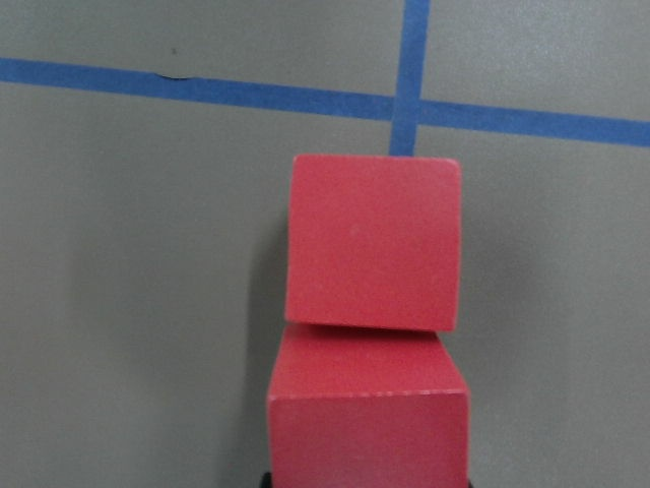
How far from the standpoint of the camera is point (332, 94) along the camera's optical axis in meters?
0.189

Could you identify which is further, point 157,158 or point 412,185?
point 157,158

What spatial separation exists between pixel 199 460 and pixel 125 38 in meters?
0.176

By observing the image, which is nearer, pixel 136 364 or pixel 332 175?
pixel 332 175

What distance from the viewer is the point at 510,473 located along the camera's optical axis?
0.593ft

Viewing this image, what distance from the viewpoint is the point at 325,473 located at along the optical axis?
11.6 centimetres

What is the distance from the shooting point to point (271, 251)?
0.189 m

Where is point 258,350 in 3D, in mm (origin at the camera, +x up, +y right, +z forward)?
(-43, -27, 188)

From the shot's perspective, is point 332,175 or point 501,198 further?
point 501,198

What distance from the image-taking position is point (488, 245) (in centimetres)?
18.4

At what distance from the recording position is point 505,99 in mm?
184

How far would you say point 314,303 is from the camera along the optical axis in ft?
0.445

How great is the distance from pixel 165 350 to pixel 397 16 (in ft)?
0.539

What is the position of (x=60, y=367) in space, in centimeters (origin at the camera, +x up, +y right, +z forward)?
(-5.2, -11.0, 19.4)

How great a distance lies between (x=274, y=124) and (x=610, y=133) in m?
0.132

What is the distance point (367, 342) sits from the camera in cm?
14.1

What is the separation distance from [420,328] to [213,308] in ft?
0.302

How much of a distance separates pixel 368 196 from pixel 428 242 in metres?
0.022

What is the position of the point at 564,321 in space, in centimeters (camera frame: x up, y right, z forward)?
(-3.1, 9.2, 18.1)

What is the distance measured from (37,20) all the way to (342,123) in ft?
0.454

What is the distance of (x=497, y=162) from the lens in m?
0.184
